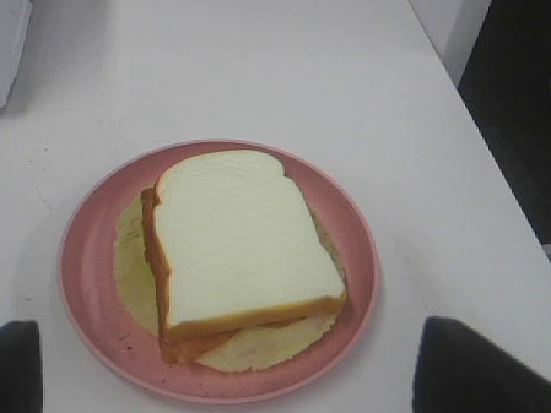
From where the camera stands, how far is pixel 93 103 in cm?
52.8

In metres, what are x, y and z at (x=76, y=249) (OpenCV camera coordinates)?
(-0.132, 0.029, 0.400)

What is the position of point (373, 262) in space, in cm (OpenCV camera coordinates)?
(6.3, 3.7, 40.5)

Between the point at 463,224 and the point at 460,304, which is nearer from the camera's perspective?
the point at 460,304

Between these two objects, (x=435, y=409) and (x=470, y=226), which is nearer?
(x=435, y=409)

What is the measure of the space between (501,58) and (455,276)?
5.271 ft

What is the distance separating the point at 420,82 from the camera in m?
0.577

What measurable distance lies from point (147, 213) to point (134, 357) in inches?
3.56

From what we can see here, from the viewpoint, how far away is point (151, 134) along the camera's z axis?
0.507m

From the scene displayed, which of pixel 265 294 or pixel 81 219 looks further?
pixel 81 219

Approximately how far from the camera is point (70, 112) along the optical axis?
20.43 inches

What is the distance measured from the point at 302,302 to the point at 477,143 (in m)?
0.256

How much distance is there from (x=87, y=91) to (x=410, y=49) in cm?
31.1

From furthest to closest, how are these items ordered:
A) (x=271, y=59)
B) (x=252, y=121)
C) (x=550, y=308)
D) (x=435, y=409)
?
1. (x=271, y=59)
2. (x=252, y=121)
3. (x=550, y=308)
4. (x=435, y=409)

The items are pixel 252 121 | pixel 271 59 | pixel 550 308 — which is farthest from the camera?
pixel 271 59

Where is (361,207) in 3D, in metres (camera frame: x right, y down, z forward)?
(0.065, 0.001, 0.470)

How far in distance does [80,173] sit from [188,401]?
218 mm

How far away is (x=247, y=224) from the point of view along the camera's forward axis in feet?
1.261

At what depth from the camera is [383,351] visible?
0.392m

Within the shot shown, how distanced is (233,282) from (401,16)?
0.408 meters

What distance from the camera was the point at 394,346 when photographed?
0.395m

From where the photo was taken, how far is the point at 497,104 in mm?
1725

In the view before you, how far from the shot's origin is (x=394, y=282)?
0.427 meters
